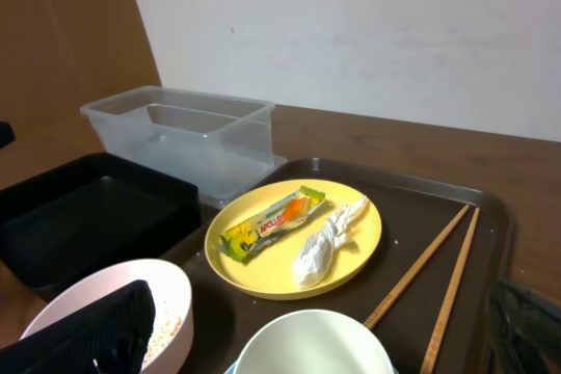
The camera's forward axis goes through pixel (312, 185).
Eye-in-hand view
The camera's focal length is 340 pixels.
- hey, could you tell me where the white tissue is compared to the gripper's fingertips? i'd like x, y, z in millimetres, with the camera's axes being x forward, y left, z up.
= (202, 0, -34)
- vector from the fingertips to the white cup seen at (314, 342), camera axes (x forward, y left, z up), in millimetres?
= (121, -1, -66)
